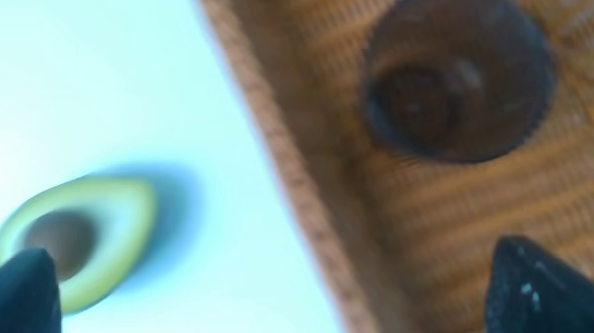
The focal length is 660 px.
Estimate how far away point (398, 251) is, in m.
0.338
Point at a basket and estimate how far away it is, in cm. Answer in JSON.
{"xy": [256, 113], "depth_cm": 30.5}
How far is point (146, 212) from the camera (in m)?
0.339
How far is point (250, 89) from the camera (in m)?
0.307
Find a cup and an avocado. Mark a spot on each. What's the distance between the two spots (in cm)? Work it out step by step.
Cup: at (458, 71), depth ≈ 34.4 cm
Avocado: at (76, 237), depth ≈ 32.4 cm
Offset in the image plane ≈ 20.9 cm
Depth offset = 34.4 - 32.4 = 2.0 cm
Total distance = √(offset in the image plane² + depth offset²) = √(20.9² + 2.0²) = 21.0 cm
